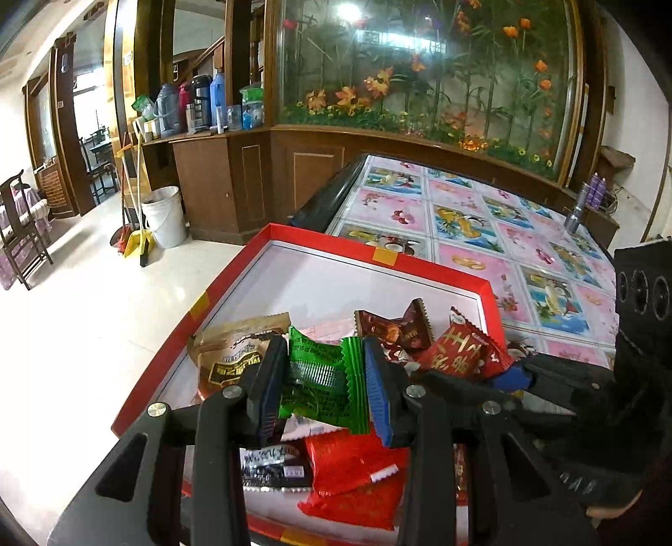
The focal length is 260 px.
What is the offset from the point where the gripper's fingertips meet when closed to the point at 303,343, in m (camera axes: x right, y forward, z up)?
(-0.009, -0.016, 0.004)

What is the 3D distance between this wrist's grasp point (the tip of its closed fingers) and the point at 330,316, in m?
0.101

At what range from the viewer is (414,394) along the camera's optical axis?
7.5 cm

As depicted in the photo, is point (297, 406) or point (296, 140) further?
point (296, 140)

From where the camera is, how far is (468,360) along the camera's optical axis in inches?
4.65

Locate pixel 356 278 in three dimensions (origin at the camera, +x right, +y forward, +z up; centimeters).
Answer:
(3.5, 27.3, -0.3)

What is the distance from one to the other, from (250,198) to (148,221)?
793 mm

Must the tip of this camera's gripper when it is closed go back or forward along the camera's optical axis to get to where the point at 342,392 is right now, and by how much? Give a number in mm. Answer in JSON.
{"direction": "back", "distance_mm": 25}

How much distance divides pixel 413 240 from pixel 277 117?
131.3 cm

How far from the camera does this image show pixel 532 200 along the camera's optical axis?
0.581m

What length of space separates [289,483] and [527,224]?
0.645 metres

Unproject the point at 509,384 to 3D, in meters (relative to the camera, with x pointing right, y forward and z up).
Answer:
(0.106, 0.109, -0.062)

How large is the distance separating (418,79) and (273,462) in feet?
5.003

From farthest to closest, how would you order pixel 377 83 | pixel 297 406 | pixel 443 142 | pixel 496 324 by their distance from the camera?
pixel 443 142, pixel 377 83, pixel 496 324, pixel 297 406

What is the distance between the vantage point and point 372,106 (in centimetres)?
114.7

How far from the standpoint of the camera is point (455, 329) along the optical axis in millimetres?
131

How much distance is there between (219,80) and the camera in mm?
1123

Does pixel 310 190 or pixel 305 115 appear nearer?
pixel 305 115

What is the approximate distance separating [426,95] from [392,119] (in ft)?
0.800

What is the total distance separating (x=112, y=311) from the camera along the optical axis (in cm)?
114.6

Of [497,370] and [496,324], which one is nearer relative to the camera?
[497,370]

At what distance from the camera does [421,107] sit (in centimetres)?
110.5

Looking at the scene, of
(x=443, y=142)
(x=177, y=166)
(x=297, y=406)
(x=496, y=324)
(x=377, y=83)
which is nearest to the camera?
(x=297, y=406)

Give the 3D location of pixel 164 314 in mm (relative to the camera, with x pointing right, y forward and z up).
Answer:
(-843, 1183, -209)

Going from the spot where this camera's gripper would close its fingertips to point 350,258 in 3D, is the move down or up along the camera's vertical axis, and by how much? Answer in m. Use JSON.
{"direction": "up", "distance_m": 0.054}

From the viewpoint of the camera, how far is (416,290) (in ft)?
0.873

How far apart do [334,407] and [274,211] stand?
63.51 inches
